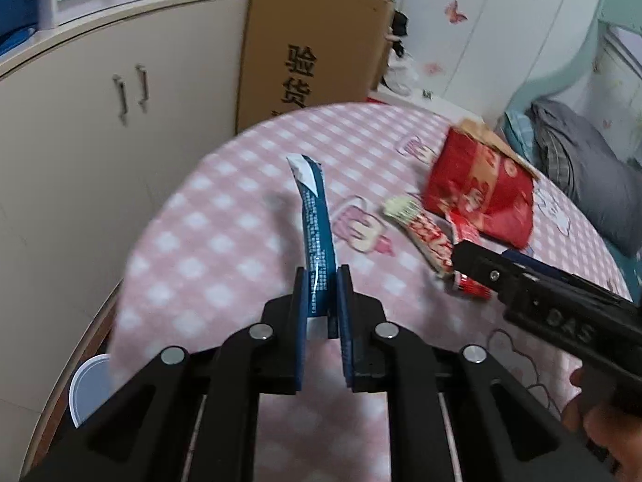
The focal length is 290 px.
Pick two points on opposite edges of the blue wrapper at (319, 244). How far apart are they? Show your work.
Actual size ≈ 1.3 cm
Edge pixels: (304, 246), (333, 243)
Size in pixels = sqrt((333 - 304)^2 + (246 - 243)^2) = 29 px
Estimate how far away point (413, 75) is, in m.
1.26
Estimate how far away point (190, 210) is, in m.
0.17
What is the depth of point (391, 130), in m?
0.31
